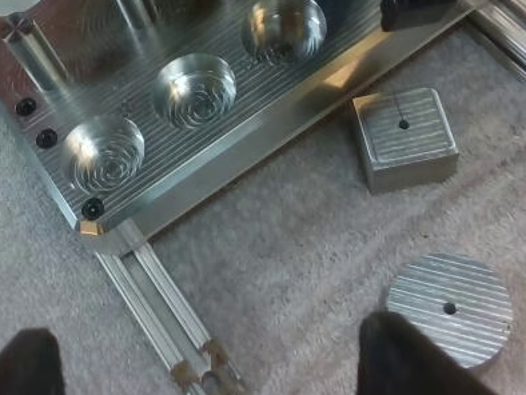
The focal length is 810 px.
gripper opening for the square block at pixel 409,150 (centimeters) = 4.1
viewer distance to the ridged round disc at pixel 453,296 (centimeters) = 34.1
